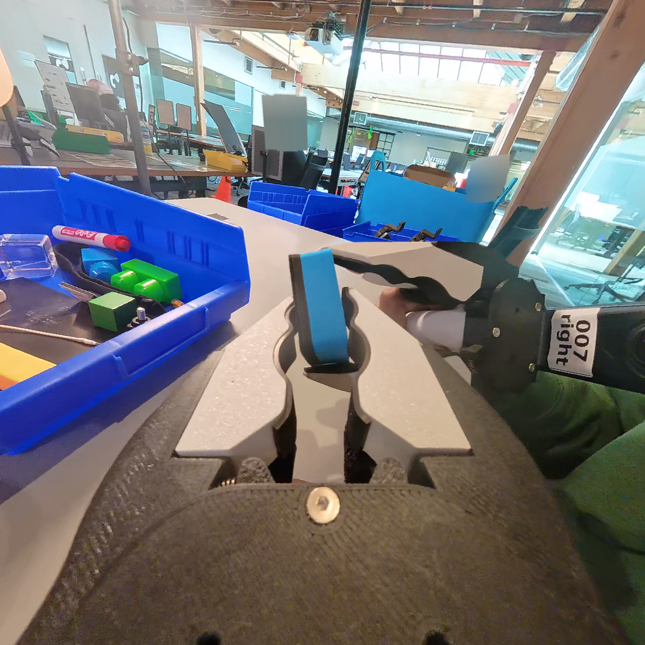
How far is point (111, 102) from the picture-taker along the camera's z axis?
111.14 inches

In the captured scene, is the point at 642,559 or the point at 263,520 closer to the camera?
the point at 263,520

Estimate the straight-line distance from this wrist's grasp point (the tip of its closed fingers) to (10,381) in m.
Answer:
0.21

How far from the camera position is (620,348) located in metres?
0.14

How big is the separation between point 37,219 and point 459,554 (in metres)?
0.49

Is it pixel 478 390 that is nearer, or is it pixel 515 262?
pixel 478 390

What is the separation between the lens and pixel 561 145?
3.961 feet

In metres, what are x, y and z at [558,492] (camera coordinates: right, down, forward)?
(0.164, 0.119, 0.189)

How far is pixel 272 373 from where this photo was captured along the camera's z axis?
8.4 centimetres

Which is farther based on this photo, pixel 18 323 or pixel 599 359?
pixel 18 323

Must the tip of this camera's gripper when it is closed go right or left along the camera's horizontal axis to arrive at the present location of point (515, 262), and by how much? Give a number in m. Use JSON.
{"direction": "right", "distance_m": 1.002}

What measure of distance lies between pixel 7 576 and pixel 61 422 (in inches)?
2.95

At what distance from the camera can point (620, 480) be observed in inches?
6.79

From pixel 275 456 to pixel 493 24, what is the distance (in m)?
6.57

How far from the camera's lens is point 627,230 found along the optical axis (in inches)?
133.35

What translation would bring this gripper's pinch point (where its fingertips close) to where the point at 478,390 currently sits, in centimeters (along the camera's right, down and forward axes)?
(9.8, 5.9, 1.9)

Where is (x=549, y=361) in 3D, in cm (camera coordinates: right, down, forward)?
(14.8, 2.5, 17.6)

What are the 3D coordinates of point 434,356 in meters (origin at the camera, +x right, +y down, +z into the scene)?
(0.037, 0.011, 0.090)

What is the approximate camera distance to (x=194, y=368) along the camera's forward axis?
23.8cm

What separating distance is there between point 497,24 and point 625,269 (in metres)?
4.03

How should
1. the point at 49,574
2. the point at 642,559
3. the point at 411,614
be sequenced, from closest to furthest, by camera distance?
the point at 411,614 < the point at 49,574 < the point at 642,559

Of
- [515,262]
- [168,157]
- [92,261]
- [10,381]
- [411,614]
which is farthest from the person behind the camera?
[168,157]

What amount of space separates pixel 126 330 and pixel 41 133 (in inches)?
80.53

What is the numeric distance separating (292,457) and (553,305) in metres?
3.92

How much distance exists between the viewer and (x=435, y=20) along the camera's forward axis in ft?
14.13

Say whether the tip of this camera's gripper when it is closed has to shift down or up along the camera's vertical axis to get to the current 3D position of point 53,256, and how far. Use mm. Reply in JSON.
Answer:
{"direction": "up", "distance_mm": 62}

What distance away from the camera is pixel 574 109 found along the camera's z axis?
1.15 m
